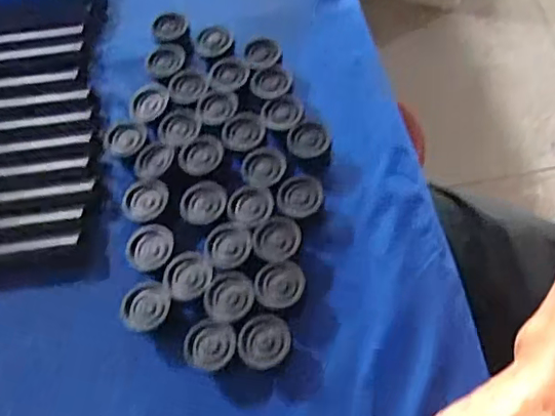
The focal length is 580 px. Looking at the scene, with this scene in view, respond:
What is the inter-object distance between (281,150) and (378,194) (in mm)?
85

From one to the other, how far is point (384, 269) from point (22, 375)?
0.273 m

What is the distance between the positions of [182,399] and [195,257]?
10.1cm

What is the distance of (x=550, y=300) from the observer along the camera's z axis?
355 mm

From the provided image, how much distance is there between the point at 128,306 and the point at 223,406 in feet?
0.320

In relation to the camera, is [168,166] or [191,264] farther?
[168,166]

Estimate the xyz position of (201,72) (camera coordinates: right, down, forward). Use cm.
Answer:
(-6.4, -11.7, 51.8)

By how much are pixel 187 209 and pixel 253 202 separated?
5.1 cm

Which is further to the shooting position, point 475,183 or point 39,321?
point 475,183

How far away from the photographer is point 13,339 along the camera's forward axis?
1.470 ft

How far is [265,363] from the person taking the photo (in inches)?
15.38

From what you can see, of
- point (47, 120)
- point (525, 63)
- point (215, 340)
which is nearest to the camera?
point (215, 340)

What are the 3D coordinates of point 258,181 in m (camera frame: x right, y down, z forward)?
(-0.014, -0.020, 0.453)

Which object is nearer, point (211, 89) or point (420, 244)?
point (420, 244)

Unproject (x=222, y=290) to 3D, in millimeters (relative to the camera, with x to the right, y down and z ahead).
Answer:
(-39, 59, 418)

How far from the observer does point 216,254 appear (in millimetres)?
430

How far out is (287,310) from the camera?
0.404m

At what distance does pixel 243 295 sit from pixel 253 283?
0.44 inches

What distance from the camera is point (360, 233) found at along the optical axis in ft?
1.475

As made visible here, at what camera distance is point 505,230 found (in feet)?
1.734

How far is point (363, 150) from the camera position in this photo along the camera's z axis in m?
0.472

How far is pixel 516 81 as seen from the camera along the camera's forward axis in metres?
1.322

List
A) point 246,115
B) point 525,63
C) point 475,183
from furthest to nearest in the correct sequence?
point 525,63
point 475,183
point 246,115
